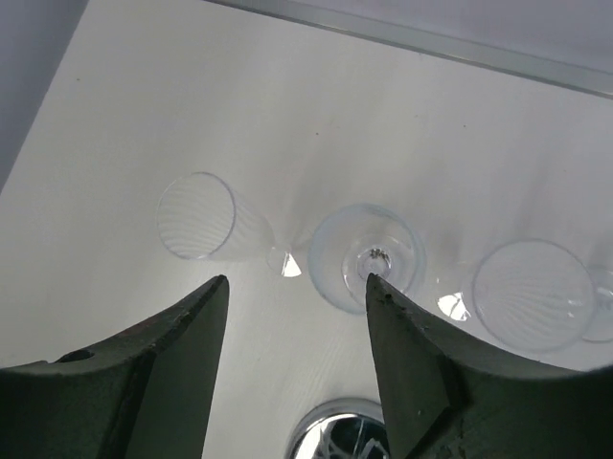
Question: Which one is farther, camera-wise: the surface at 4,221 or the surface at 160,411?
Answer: the surface at 4,221

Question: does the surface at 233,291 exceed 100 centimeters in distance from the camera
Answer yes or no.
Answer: no

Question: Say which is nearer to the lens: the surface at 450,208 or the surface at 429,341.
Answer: the surface at 429,341

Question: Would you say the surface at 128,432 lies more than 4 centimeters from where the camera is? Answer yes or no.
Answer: yes

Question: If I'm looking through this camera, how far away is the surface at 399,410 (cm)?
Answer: 10.0 centimeters

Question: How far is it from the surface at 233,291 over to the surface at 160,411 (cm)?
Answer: 35.6 centimeters

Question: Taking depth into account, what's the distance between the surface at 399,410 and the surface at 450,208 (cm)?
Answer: 31.8 centimeters

